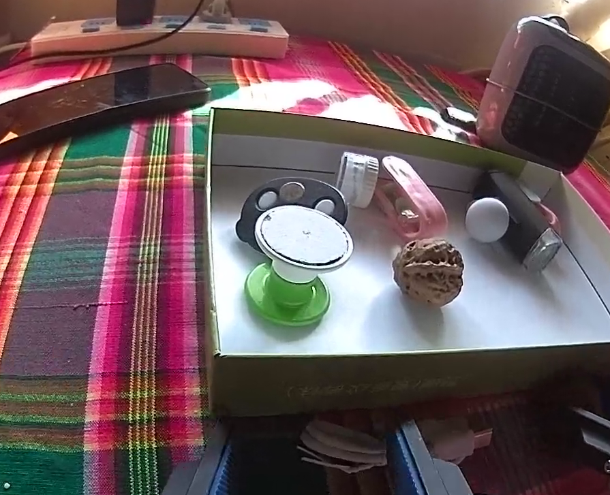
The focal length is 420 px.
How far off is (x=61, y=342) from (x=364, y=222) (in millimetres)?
152

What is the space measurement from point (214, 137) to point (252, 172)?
28 mm

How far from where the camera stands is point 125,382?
0.416 ft

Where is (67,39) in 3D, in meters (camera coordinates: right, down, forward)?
(-0.222, -0.209, 0.320)

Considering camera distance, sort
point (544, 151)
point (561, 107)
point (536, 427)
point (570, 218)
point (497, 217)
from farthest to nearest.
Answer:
point (544, 151)
point (561, 107)
point (570, 218)
point (497, 217)
point (536, 427)

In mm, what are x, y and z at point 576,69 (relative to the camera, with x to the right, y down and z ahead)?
(223, -162, 278)

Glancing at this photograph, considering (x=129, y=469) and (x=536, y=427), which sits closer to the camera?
(x=129, y=469)

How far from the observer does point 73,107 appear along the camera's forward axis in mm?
234

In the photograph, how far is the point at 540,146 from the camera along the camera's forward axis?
1.070ft

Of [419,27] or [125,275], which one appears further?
[419,27]

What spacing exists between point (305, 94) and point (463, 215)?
165 mm

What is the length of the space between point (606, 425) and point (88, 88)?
35.1 cm

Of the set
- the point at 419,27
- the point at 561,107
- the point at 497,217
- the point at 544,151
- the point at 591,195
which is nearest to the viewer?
the point at 497,217

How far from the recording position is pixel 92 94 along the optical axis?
25.3cm

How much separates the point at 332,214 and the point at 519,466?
0.128 metres

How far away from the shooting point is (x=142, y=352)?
0.448 ft

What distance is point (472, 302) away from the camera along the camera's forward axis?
0.624ft

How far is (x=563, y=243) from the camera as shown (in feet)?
0.848

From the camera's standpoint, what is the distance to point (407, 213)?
0.667 feet

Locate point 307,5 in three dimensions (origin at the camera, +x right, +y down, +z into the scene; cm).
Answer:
(0.1, -33.0, 50.1)

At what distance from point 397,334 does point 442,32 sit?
544 mm

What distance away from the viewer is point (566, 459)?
0.136m

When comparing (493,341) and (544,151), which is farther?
(544,151)
